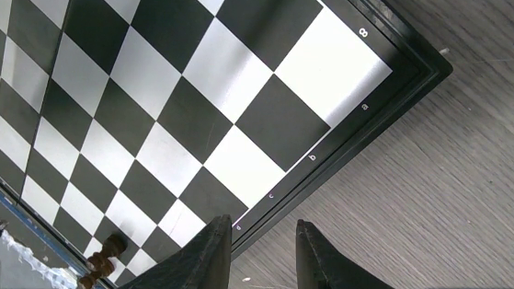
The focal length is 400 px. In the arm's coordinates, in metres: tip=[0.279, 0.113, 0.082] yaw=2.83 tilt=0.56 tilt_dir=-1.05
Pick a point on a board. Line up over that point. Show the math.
Board: at (159, 85)
Where the gripper would land: (309, 168)
Error right in the picture ≈ -0.084 m
Error up in the picture ≈ 0.030 m
Picture right, in the arm's axes = (cos(yaw), sin(yaw)) = (cos(2.83), sin(2.83)) = (-0.952, 0.307)
Picture up, in the arm's axes = (-sin(yaw), cos(yaw)) = (-0.307, -0.952)
Move = error right × picture right + error up × picture up = -0.084 × (-0.952, 0.307) + 0.030 × (-0.307, -0.952) = (0.071, -0.054) m
Goal = tip + move = (0.279, 0.113) + (0.071, -0.054) = (0.350, 0.059) m
Length of the move = √(0.071² + (-0.054)²) = 0.089 m
Lined up to begin with (within 0.02 m)? 0.089 ≥ 0.02, so no
